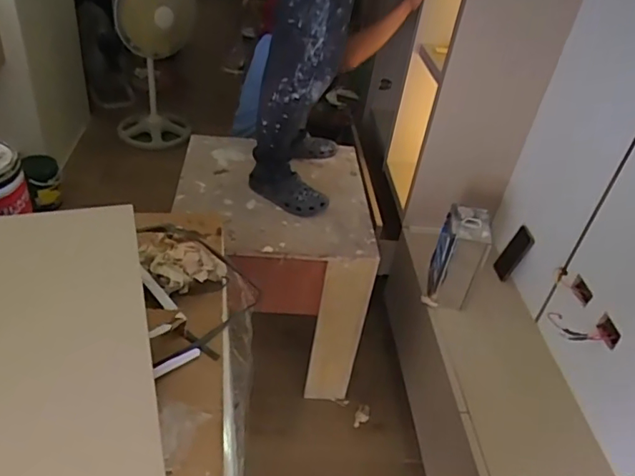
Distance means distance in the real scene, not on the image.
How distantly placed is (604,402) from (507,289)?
44.3 centimetres

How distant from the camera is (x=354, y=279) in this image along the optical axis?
4.891ft

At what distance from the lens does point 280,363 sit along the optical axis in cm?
183.0

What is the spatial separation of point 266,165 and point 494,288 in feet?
2.529

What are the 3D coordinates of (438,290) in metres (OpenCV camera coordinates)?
(0.336, 0.146, 1.521)

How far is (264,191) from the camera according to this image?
1.565 meters

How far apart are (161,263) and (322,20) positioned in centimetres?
72.6

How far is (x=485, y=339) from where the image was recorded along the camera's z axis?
4.712 ft

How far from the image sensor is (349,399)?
1.786 meters

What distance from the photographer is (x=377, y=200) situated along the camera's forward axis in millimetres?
1952

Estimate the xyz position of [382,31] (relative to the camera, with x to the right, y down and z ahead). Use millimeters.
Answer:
(224, -724, 1897)

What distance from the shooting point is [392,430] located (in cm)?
174.9

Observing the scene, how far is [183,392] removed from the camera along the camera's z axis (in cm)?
84.5

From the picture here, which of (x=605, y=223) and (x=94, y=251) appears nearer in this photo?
(x=94, y=251)

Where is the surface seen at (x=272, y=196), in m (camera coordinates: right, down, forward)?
(-0.130, -0.119, 1.550)

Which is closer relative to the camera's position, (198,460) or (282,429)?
(198,460)

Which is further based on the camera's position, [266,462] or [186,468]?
[266,462]

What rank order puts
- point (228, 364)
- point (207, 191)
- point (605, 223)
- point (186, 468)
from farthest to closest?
point (207, 191) > point (605, 223) > point (228, 364) > point (186, 468)

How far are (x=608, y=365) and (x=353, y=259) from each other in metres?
0.640

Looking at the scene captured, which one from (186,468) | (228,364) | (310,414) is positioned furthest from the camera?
(310,414)

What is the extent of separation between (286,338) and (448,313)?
63.4 centimetres

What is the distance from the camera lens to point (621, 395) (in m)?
1.253

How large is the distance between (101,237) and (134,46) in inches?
81.92
